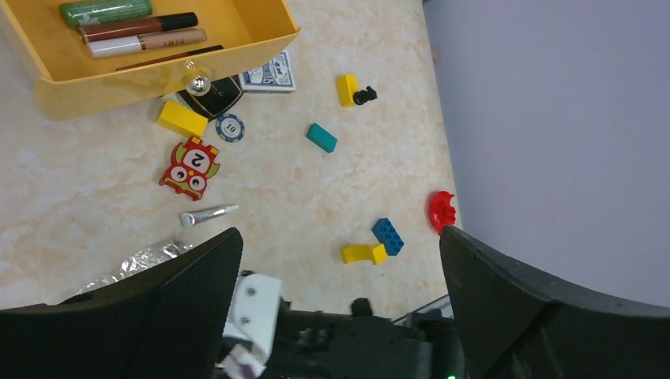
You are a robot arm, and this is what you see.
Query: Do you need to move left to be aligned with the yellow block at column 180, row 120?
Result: yep
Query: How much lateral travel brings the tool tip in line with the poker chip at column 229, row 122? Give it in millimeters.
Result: 151 millimeters left, more or less.
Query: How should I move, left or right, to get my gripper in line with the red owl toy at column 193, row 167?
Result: Left, judging by the image.
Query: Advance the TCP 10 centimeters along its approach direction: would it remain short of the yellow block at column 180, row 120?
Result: yep
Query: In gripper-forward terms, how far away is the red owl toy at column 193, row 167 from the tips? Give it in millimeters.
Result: 203 millimeters forward.
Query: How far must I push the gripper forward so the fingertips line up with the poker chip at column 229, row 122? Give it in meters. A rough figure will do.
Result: 0.29 meters in the pointing direction.
